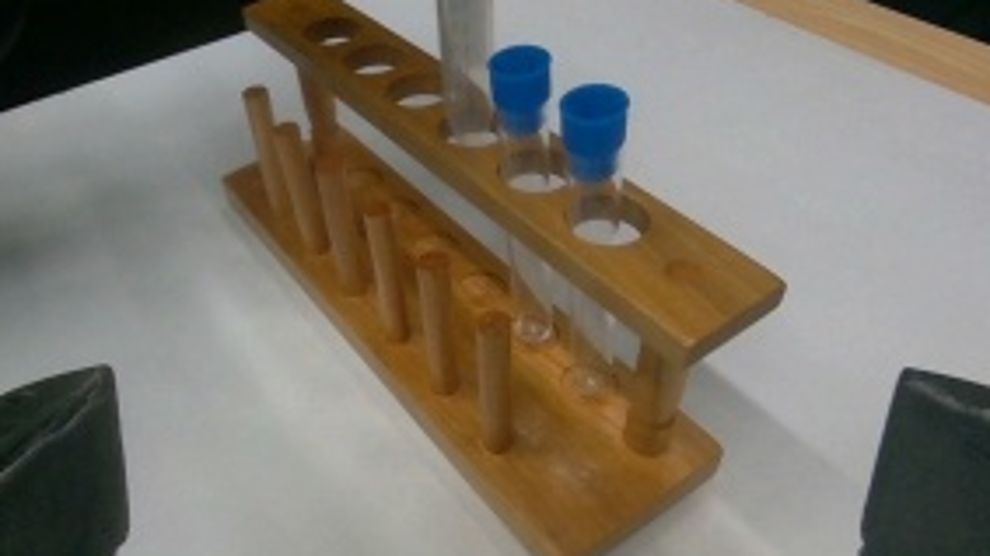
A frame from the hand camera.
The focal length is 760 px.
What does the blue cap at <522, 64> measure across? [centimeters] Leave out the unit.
1.4

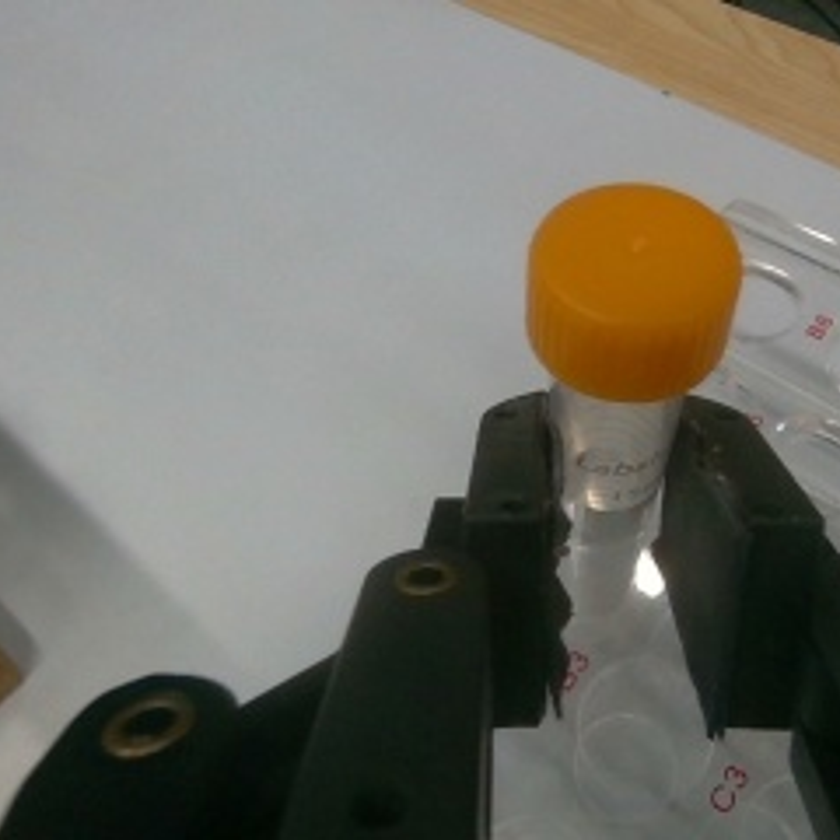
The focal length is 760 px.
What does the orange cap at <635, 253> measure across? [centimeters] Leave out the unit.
1.6

